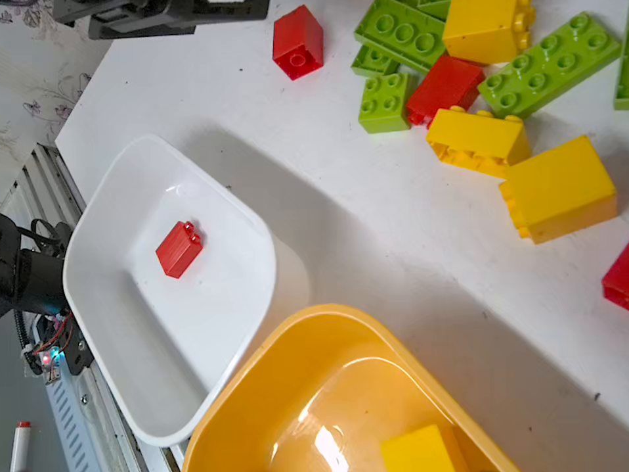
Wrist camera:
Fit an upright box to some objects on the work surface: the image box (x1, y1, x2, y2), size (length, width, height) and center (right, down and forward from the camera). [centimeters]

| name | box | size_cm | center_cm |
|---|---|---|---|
| green toy brick | [358, 73, 415, 133] | [3.3, 3.1, 2.3] | [5.2, -8.5, 32.3] |

